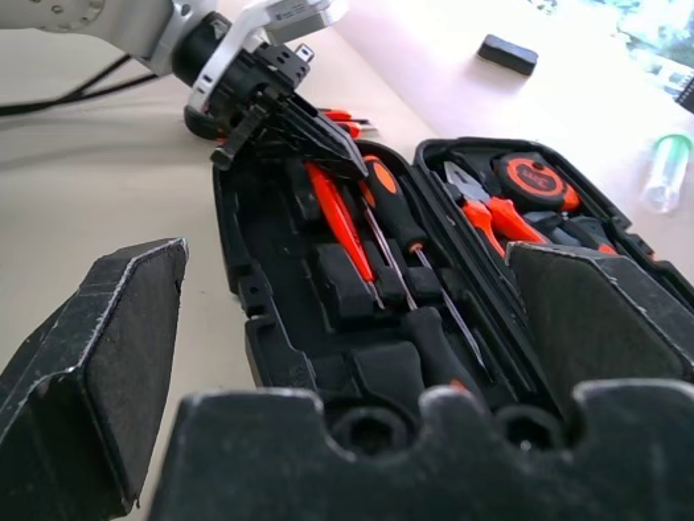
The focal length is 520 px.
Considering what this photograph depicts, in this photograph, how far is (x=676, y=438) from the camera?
50 mm

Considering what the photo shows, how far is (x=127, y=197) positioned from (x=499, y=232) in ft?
0.802

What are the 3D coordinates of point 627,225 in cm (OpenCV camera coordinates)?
(20.2, -2.6, 39.0)

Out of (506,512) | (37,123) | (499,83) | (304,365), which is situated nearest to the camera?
(506,512)

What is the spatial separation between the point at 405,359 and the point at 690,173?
43.0 cm

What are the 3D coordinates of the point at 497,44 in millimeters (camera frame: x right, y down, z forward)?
(170, -246, 594)

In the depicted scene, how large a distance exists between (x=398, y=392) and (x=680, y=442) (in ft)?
0.683

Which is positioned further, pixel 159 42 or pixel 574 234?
pixel 574 234

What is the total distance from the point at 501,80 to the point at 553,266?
21.07 inches

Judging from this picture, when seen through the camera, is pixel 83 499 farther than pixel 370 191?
No

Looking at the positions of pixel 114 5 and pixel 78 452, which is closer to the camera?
pixel 78 452

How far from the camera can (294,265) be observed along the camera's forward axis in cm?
30.3

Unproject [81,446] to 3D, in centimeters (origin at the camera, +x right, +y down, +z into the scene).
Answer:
(-3.1, 2.2, 6.0)

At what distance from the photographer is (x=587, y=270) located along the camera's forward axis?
0.078 meters

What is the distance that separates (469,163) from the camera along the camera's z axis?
1.323 ft

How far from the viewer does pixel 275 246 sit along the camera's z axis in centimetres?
30.9

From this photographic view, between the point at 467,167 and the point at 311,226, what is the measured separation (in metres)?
0.147

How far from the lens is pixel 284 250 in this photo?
0.309 meters

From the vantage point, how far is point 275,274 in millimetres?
294

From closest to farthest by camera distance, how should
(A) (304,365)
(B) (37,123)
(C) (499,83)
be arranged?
(A) (304,365)
(B) (37,123)
(C) (499,83)

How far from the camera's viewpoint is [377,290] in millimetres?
295

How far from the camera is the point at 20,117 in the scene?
339mm

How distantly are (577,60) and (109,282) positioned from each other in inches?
28.82
